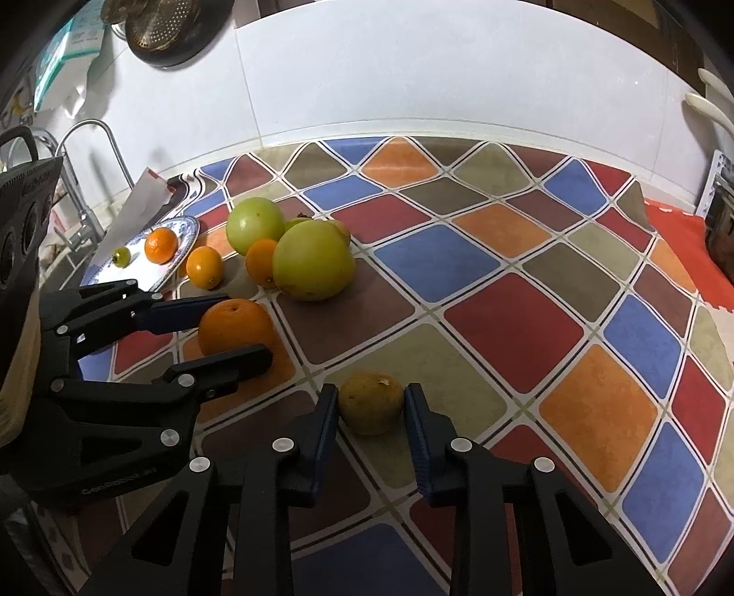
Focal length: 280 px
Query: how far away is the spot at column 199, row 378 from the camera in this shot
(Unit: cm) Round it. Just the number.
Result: 10
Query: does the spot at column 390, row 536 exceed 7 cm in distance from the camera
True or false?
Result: True.
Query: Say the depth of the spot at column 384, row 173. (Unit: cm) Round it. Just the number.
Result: 30
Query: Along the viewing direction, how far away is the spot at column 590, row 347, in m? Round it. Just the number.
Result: 0.13
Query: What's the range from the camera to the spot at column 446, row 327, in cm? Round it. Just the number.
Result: 15
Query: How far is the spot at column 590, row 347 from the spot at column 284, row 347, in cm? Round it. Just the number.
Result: 18
